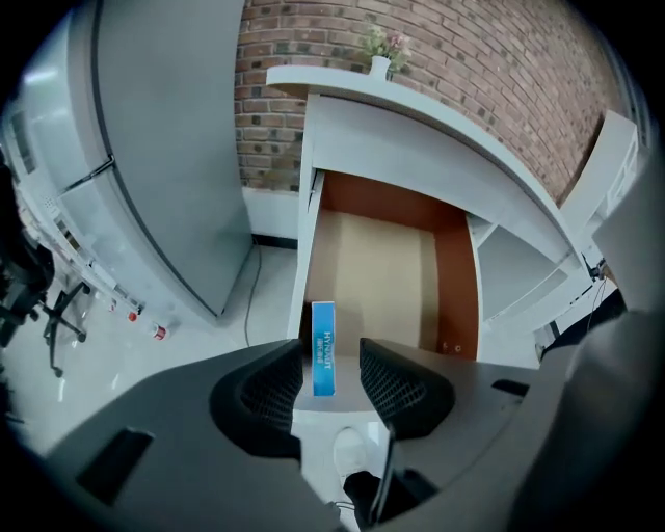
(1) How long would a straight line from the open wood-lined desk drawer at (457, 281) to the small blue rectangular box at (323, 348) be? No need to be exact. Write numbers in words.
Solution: Twenty-nine centimetres
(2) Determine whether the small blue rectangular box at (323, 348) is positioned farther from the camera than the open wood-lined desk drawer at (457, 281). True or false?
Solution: False
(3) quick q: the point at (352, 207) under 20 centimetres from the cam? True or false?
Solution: False
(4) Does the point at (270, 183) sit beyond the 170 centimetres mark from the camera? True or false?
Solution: False
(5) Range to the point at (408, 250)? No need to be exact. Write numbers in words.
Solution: Thirty-three centimetres
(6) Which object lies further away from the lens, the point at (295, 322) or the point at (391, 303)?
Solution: The point at (391, 303)
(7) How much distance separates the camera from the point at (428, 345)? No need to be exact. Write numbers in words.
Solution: Twenty-eight centimetres
